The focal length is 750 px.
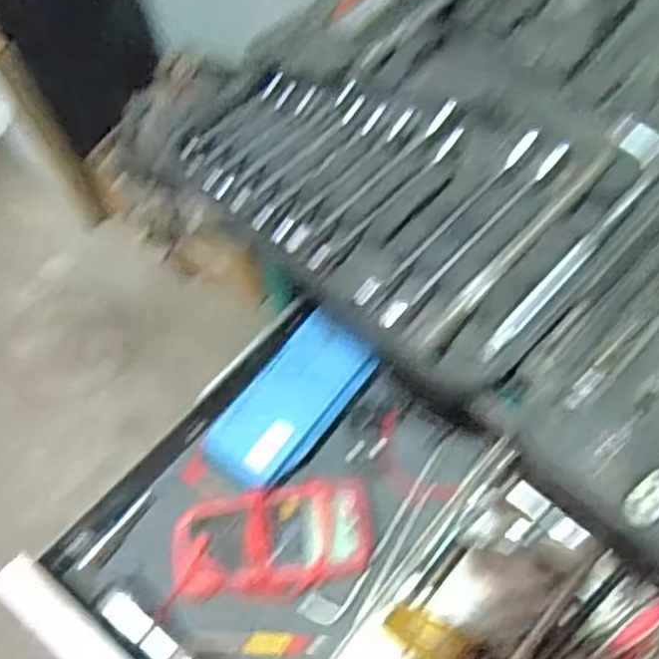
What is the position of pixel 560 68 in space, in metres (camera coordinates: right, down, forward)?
(0.209, -0.235, 0.669)

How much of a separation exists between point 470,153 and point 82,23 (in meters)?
1.088

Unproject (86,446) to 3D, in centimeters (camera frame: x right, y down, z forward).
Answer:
(-51.3, 24.9, 161.3)

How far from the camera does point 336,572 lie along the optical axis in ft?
2.152

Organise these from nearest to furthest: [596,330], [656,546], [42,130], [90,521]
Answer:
1. [656,546]
2. [596,330]
3. [90,521]
4. [42,130]

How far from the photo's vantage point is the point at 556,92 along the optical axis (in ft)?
2.156

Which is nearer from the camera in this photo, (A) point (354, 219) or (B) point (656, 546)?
(B) point (656, 546)

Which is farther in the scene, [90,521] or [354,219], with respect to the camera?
[90,521]

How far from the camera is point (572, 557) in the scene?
2.170 feet

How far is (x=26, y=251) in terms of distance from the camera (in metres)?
1.743

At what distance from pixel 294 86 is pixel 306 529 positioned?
0.390m

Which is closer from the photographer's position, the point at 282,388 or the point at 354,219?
the point at 354,219

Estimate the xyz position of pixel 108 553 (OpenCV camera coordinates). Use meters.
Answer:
(-0.210, 0.215, 0.721)

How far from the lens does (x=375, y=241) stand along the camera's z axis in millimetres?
593

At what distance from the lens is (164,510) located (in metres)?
0.738

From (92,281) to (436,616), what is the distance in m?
1.269

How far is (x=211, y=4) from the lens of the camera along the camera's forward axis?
4.828 feet

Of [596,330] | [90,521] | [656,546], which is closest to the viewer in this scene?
[656,546]

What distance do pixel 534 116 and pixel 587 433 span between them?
291 millimetres

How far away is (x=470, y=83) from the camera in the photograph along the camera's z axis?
661 mm

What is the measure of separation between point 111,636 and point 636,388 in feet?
1.559

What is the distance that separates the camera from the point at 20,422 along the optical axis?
65.20 inches

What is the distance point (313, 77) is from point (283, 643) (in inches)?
19.54
